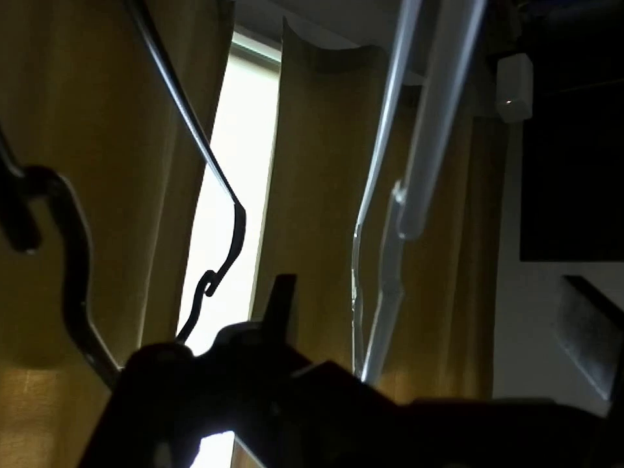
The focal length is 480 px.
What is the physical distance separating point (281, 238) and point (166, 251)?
0.300 meters

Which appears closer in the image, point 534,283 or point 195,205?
point 195,205

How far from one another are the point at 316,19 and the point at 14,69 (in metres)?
0.848

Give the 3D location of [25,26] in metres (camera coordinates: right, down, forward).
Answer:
(-0.559, -0.407, 0.964)

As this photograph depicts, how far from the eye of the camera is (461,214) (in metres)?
1.471

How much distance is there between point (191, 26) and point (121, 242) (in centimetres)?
53.4

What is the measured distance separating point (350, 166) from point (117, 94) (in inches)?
23.95

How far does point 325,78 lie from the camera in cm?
137.8

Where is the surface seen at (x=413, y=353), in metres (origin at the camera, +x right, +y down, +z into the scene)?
(0.305, 0.362, 1.423)

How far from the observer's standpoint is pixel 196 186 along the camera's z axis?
114.2 centimetres

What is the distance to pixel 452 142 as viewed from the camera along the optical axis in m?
1.506

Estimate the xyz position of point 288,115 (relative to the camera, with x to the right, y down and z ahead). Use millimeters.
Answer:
(-61, -320, 1292)

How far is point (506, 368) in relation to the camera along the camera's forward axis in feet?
5.358

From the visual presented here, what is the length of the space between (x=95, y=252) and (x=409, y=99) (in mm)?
1031

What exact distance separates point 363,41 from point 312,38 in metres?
0.193

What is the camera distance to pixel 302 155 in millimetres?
1306

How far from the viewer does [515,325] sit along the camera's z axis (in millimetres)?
1629

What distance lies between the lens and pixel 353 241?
1287mm

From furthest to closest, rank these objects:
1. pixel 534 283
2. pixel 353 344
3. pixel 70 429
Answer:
pixel 534 283
pixel 353 344
pixel 70 429

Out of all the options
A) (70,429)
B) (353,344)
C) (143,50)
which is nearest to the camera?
(70,429)

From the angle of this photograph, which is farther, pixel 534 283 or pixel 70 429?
pixel 534 283

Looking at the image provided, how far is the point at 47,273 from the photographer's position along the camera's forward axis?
98.3 cm

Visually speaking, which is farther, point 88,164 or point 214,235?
point 214,235
